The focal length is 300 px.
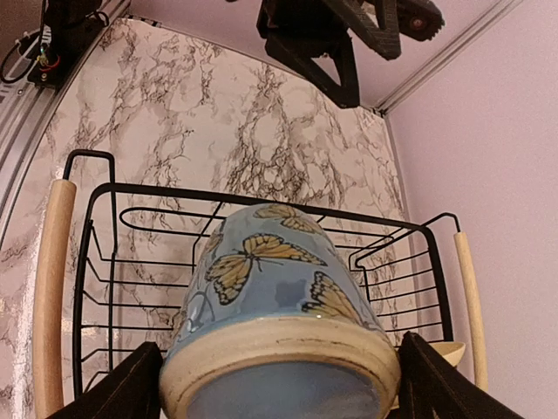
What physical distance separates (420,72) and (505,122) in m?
0.305

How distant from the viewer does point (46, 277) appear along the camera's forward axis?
0.134 m

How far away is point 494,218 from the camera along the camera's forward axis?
0.458m

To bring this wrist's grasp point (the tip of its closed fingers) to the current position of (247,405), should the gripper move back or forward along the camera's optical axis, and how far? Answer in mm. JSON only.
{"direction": "back", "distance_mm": 28}

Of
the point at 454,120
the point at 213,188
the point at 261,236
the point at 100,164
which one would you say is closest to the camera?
the point at 261,236

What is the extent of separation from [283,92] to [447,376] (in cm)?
61.4

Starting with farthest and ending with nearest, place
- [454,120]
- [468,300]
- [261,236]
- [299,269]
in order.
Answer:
[454,120]
[468,300]
[261,236]
[299,269]

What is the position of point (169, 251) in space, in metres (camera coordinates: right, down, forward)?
(-0.133, 0.058, 0.372)

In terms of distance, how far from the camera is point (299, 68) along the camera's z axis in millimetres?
180

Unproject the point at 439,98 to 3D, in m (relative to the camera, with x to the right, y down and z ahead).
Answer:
(0.417, -0.271, 0.635)

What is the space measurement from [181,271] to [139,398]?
1.003 feet

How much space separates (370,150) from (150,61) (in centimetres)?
50.6

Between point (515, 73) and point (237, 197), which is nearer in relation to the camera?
point (237, 197)

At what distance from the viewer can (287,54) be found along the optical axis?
18.1cm

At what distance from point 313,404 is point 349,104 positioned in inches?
6.35

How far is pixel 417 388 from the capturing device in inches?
2.97

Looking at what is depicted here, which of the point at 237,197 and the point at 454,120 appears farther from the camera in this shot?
the point at 454,120

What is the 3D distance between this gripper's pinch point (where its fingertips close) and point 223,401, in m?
0.031

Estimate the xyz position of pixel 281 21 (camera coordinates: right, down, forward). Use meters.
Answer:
(0.006, -0.125, 0.177)

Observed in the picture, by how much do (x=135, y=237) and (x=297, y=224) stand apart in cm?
29.8

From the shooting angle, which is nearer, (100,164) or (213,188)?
(100,164)

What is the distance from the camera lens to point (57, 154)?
341 millimetres

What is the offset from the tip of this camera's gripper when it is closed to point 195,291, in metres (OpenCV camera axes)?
(-0.029, -0.022, 0.004)

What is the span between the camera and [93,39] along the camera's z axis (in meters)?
0.430

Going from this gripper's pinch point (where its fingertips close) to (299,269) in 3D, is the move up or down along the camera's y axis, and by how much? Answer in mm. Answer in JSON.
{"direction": "up", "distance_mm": 32}

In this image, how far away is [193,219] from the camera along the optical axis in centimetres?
40.6

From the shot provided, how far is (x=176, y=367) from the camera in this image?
0.231 feet
